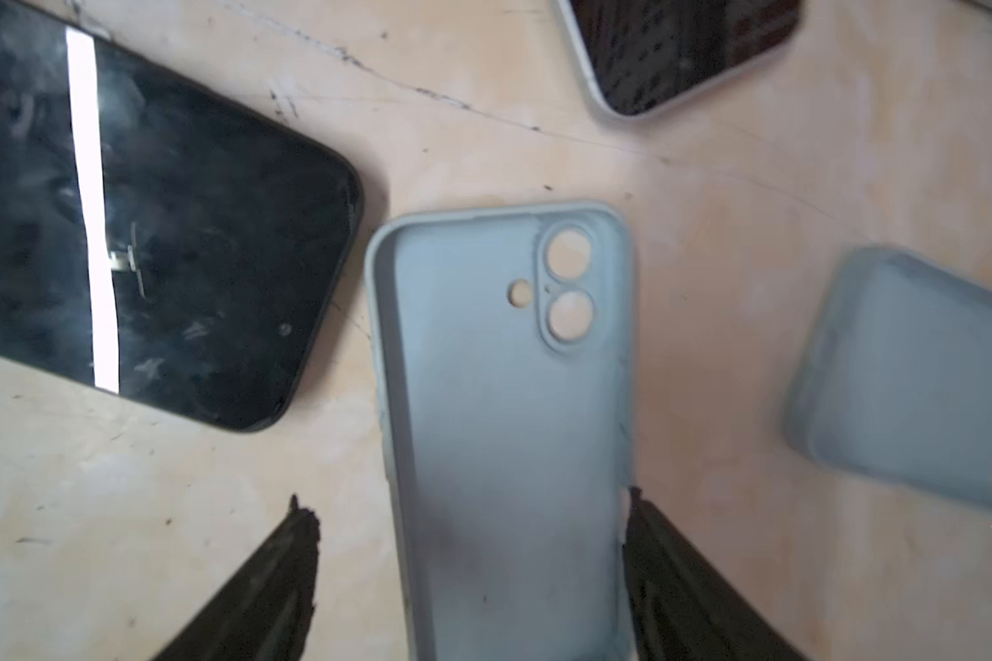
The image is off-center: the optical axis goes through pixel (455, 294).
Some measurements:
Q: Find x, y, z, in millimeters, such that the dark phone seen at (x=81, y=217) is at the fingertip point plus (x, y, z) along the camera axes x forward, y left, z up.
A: (5, 88, 67)
